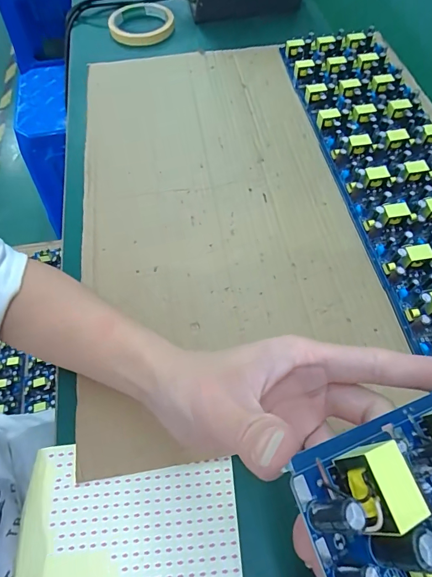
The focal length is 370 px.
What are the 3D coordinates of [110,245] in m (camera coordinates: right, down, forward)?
(-0.101, -0.042, 0.353)

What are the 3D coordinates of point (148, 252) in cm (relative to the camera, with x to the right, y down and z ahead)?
(-6.5, -3.6, 35.3)

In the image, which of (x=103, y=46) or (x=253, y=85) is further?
(x=103, y=46)

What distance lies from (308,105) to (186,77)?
0.167 metres

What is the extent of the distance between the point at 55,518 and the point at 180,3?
64.5cm

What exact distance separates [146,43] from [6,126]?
4.068 feet

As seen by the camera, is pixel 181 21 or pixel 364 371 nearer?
pixel 364 371

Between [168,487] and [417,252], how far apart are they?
0.898ft

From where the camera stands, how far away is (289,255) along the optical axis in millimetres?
342

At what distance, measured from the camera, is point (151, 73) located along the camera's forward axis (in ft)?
1.607

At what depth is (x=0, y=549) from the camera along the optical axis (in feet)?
1.052

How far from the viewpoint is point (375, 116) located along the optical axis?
0.401 m

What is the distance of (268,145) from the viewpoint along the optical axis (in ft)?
1.344

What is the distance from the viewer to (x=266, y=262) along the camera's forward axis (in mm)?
340

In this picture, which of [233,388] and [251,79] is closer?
[233,388]

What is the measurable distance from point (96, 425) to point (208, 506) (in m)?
0.103

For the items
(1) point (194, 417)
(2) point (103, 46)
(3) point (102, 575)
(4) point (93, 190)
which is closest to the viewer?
(1) point (194, 417)

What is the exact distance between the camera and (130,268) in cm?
34.2

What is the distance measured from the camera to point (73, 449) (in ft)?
0.897

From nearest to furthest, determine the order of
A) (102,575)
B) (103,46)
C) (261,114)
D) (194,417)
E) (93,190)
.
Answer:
1. (194,417)
2. (102,575)
3. (93,190)
4. (261,114)
5. (103,46)

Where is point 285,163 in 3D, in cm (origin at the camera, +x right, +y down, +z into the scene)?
(7.6, -13.8, 39.4)

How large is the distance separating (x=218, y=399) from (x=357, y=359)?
6.6 cm

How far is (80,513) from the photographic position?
253mm
